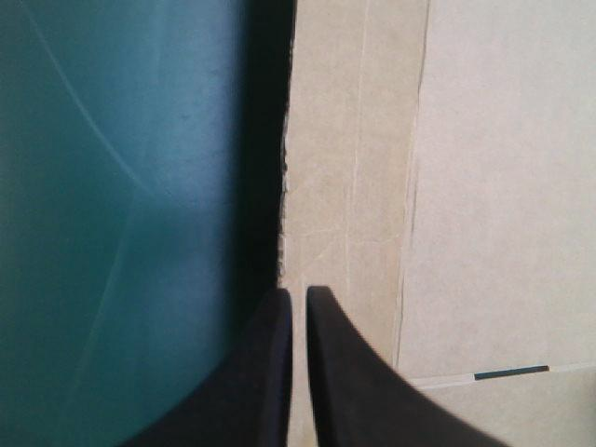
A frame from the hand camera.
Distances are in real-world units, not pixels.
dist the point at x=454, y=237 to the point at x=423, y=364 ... 7.3cm
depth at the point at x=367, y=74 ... 22.7cm
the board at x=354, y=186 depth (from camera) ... 23.1cm
